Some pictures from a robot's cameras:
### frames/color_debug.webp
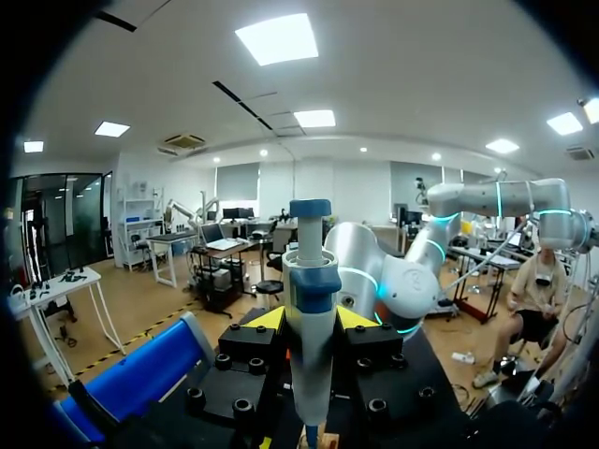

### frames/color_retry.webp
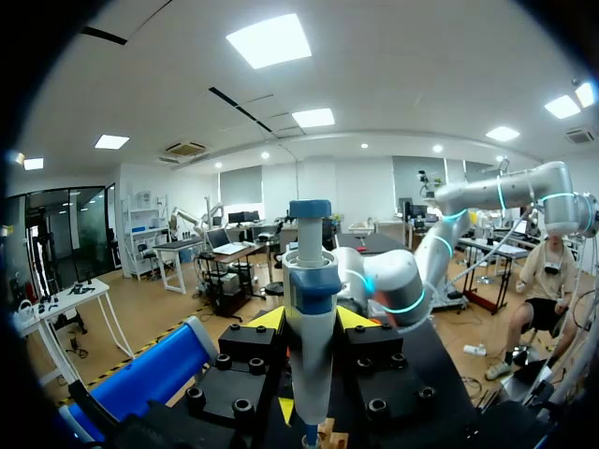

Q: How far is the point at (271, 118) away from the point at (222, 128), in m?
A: 0.88 m
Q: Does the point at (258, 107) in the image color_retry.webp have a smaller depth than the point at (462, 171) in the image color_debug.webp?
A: yep
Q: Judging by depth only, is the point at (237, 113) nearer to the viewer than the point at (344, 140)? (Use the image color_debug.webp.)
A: yep
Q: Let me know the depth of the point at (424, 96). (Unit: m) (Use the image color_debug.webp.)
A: 1.69 m
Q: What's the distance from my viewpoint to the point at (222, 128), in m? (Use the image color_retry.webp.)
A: 2.78 m
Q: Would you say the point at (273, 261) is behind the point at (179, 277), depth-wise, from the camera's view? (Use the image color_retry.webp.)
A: yep
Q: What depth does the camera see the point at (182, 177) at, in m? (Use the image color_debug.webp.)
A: 4.61 m
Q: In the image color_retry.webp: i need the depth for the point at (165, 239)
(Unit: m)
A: 3.93 m
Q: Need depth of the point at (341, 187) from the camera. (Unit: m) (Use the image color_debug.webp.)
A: 5.17 m
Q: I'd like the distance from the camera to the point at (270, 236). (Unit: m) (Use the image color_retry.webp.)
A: 2.61 m
